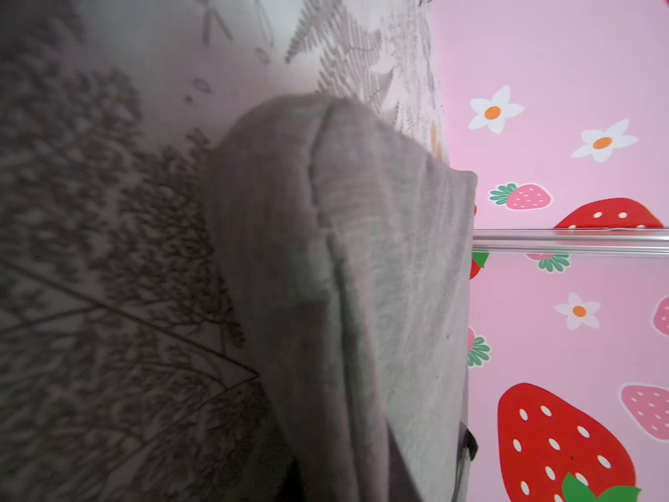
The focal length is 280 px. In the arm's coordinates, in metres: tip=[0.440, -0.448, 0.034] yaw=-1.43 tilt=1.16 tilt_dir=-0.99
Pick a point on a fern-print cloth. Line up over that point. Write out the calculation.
Fern-print cloth: pixel (113, 403)
Going straight down, the gripper lands at: (322, 408)
Offset right in the picture ≈ -0.058 m
Offset up in the picture ≈ 0.030 m
Picture right, in the arm's axes = (cos(yaw), sin(yaw)) = (cos(-1.43), sin(-1.43)) = (0.140, -0.990)
Picture up, in the arm's axes = (-sin(yaw), cos(yaw)) = (0.990, 0.140)
Move = offset right × picture right + offset up × picture up = -0.058 × (0.140, -0.990) + 0.030 × (0.990, 0.140) = (0.022, 0.062) m
Target = tip + move = (0.440, -0.448) + (0.022, 0.062) = (0.462, -0.386) m
Length of the move = √(0.022² + 0.062²) = 0.066 m
Lined up already (within 0.02 m)? 0.066 ≥ 0.02, so no
